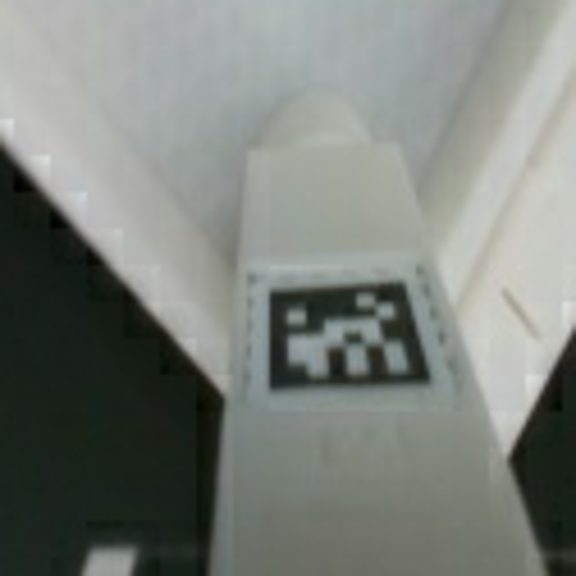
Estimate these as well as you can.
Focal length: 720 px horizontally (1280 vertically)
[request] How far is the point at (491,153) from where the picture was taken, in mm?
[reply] around 146 millimetres
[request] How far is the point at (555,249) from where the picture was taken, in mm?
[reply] around 150 millimetres
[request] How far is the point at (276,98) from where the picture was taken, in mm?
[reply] around 168 millimetres
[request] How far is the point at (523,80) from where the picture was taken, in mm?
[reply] around 144 millimetres
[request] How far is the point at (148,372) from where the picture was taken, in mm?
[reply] around 183 millimetres
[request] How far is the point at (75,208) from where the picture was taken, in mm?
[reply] around 143 millimetres
